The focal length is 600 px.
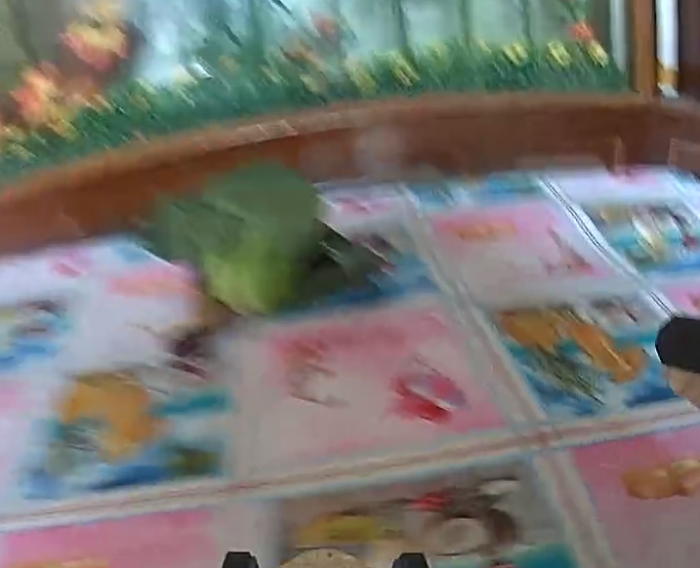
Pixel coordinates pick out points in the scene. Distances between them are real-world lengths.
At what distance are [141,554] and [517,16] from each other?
1.346 metres

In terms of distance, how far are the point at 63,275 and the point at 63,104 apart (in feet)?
2.557

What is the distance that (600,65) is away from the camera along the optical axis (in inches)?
49.68

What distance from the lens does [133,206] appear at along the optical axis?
117.1 centimetres

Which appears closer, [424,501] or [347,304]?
[424,501]

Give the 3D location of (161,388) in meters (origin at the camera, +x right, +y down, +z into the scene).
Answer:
(-0.112, 0.060, 0.341)

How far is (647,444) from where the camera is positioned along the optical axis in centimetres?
25.8

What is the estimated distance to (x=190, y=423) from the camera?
307 mm

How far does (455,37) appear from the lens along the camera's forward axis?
4.091 feet

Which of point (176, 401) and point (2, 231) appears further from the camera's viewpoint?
point (2, 231)

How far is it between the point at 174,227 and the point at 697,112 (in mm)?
1292

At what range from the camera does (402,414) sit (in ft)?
0.975

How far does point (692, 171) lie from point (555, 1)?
504 millimetres

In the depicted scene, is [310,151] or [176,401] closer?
[176,401]

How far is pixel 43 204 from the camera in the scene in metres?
1.131

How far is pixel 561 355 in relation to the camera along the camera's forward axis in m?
0.331

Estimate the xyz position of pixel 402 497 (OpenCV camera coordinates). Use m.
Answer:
(0.023, 0.090, 0.245)

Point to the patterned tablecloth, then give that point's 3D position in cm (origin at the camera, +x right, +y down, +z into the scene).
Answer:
[377,385], at (1.5, 5.5, 32.1)
